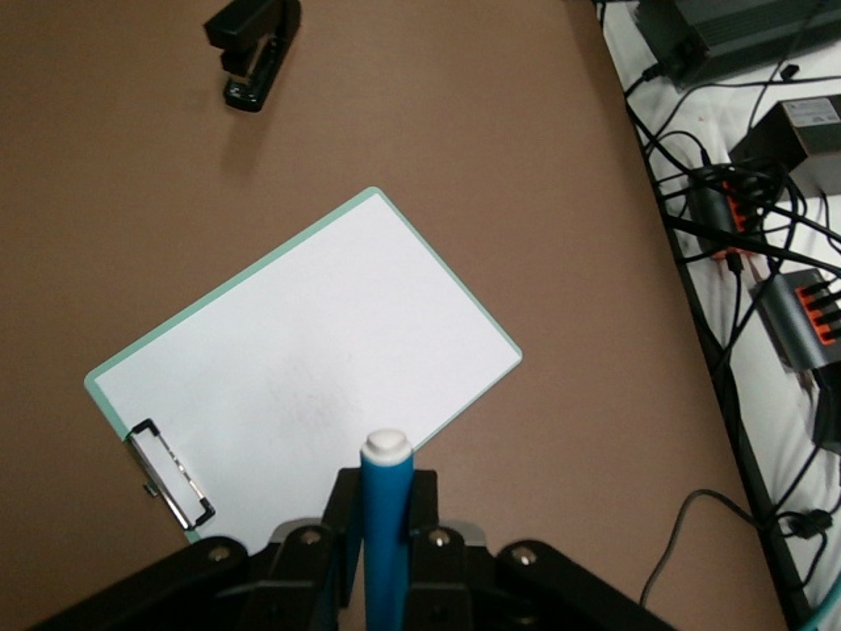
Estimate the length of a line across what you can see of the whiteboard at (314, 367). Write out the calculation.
True size ~ 28.2 cm
Edge pixels: (179, 461), (451, 274)
Size in the image = sqrt((451 - 179)**2 + (461 - 274)**2) = 330 px
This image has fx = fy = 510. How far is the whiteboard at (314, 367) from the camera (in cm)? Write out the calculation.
Distance from the camera = focal length * true size / size in the image = 510 * 28.2 / 330 = 43.6 cm
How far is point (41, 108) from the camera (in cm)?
49.4
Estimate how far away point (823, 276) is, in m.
0.509
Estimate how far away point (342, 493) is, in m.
0.142
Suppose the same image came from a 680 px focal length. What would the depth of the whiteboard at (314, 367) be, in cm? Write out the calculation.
Distance from the camera = focal length * true size / size in the image = 680 * 28.2 / 330 = 58.1 cm
